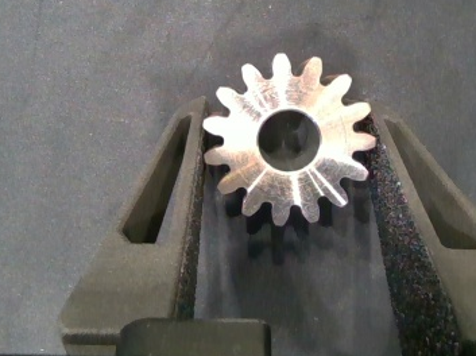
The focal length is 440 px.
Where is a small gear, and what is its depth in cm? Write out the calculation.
Position in the image: (293, 140)
Opposite edges: (286, 55), (292, 206)
Size in the image = √((292 - 286)² + (206 - 55)²) = 151 px
True size ≈ 4.0 cm
Depth = focal length × true size / size in the image = 440 × 4.0 / 151 = 11.7 cm
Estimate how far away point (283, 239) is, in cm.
13.4
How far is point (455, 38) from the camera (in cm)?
12.8
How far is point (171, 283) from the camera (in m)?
0.07
